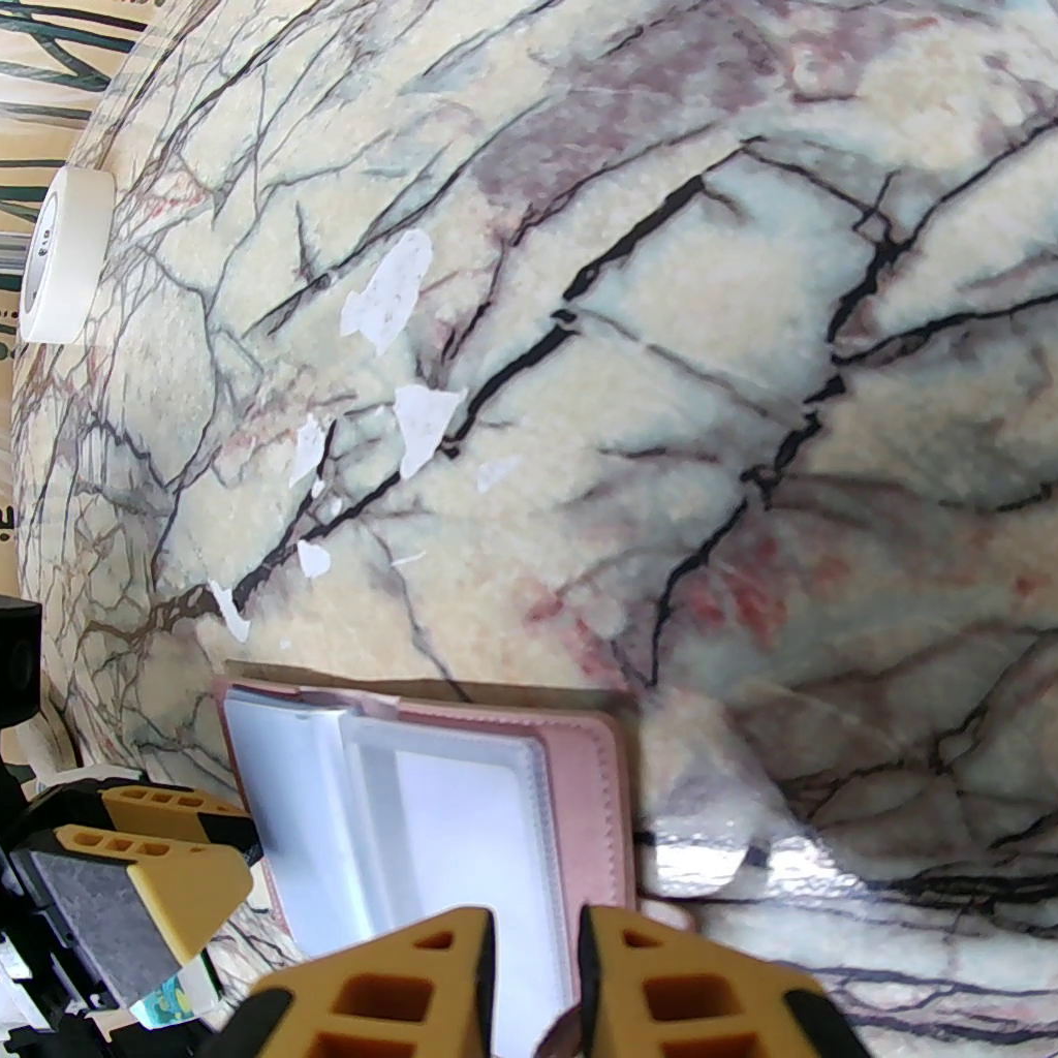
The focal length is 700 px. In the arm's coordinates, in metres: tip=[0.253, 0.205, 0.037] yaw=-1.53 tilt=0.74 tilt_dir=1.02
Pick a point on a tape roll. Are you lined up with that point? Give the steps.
Tape roll: pixel (63, 266)
Where the gripper would land if it went straight down: (680, 785)
Error right in the picture ≈ -0.354 m
Error up in the picture ≈ 0.185 m
Picture right, in the arm's axes = (cos(yaw), sin(yaw)) = (cos(-1.53), sin(-1.53)) = (0.041, -0.999)
Picture up, in the arm's axes = (-sin(yaw), cos(yaw)) = (0.999, 0.041)
Move = error right · picture right + error up · picture up = -0.354 · (0.041, -0.999) + 0.185 · (0.999, 0.041) = (0.170, 0.361) m
New position = tip + move = (0.253, 0.205) + (0.170, 0.361) = (0.423, 0.566) m
Length of the move = √(0.170² + 0.361²) = 0.399 m
Lined up (within 0.02 m)? 0.399 ≥ 0.02, so no
